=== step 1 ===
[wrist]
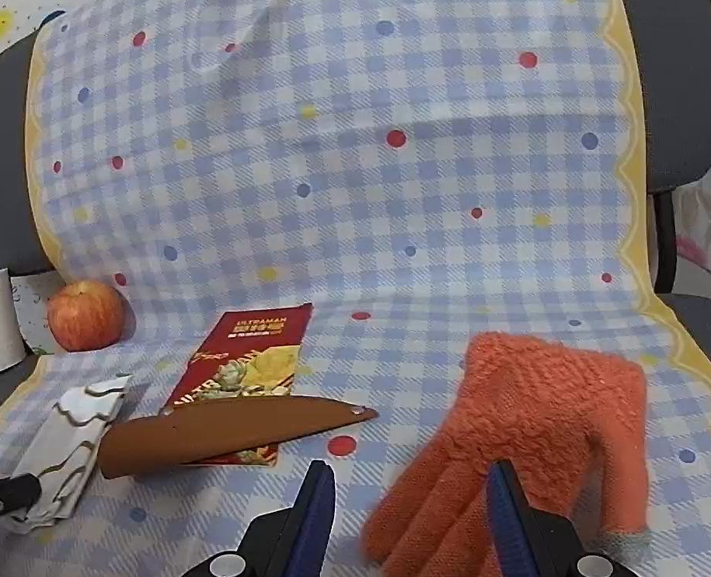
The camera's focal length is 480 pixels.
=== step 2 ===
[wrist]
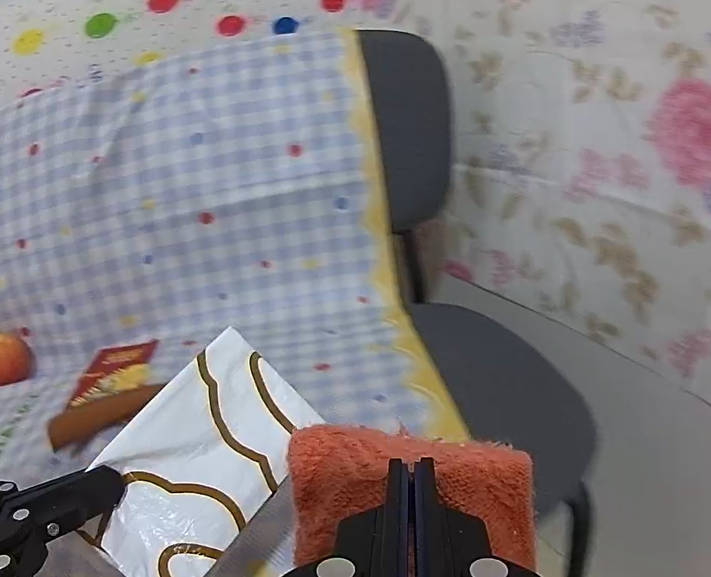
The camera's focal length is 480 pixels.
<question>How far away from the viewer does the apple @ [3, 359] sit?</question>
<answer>494 mm</answer>
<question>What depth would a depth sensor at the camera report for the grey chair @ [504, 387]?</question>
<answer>381 mm</answer>
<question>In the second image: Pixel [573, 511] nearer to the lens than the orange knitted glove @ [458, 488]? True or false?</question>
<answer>false</answer>
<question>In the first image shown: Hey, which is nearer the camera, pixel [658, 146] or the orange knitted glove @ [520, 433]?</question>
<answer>the orange knitted glove @ [520, 433]</answer>
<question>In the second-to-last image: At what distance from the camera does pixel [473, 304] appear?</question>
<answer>388 mm</answer>
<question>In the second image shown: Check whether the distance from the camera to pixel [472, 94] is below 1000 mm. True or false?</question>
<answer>true</answer>
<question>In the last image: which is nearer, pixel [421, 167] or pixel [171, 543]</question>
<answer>pixel [171, 543]</answer>
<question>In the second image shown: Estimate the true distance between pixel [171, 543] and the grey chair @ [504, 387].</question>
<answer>298 mm</answer>
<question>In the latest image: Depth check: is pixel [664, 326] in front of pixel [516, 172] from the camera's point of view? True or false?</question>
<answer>true</answer>
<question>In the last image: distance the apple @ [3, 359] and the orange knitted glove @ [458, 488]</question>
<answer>615 mm</answer>
